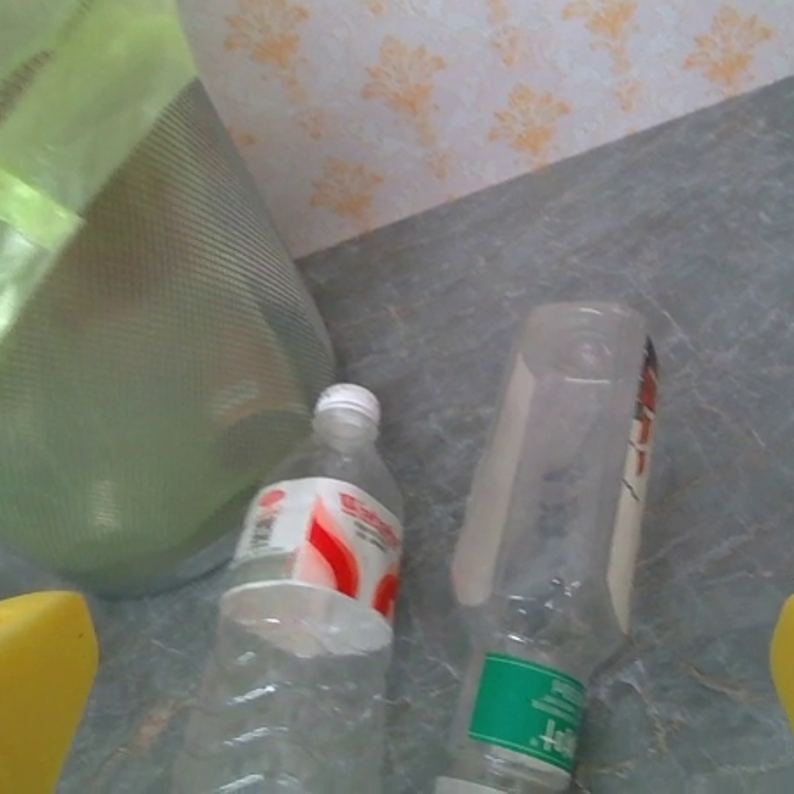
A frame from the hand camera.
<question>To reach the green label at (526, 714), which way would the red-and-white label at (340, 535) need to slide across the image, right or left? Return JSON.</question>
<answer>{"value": "right"}</answer>
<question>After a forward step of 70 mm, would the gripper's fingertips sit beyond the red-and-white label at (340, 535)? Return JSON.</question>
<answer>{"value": false}</answer>
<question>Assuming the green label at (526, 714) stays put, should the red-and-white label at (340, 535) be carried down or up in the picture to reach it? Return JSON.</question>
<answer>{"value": "down"}</answer>
